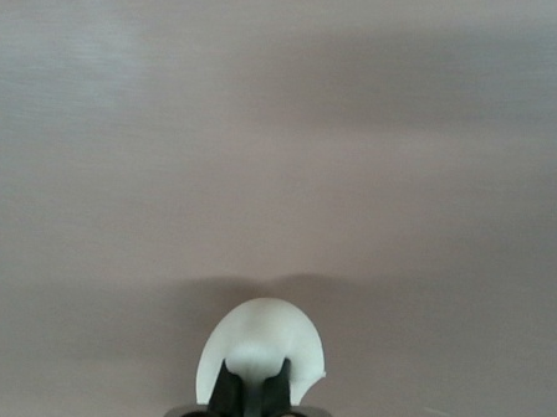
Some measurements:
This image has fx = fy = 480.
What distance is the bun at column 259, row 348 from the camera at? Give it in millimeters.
approx. 151 millimeters

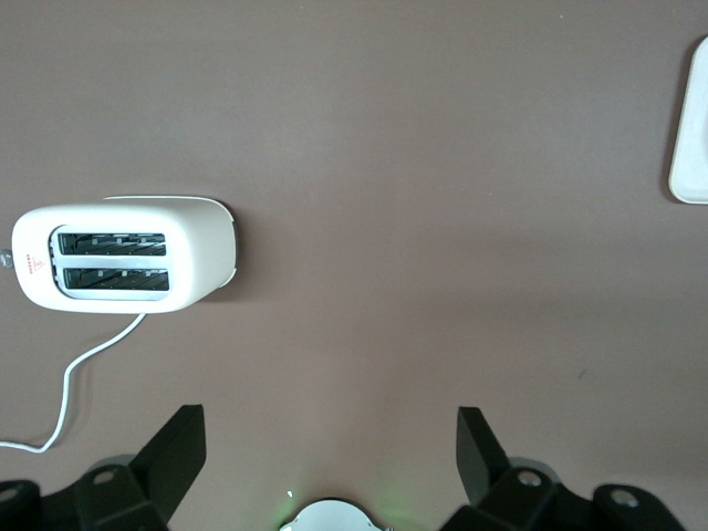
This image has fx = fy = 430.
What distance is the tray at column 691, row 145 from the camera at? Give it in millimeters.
approx. 580 millimeters

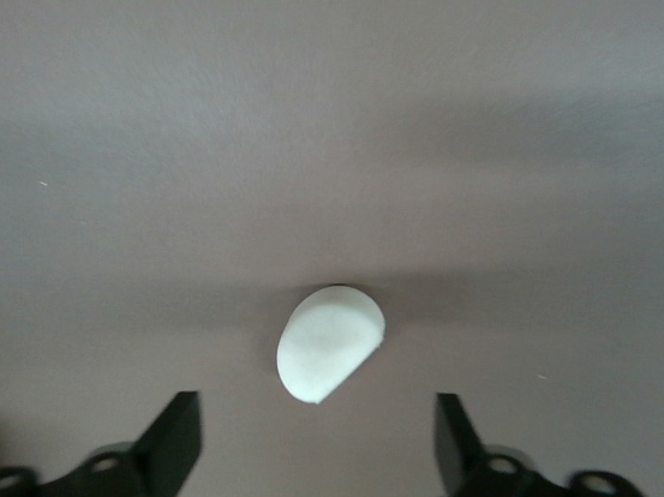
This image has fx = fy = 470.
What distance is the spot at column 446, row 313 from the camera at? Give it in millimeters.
approx. 268 millimeters

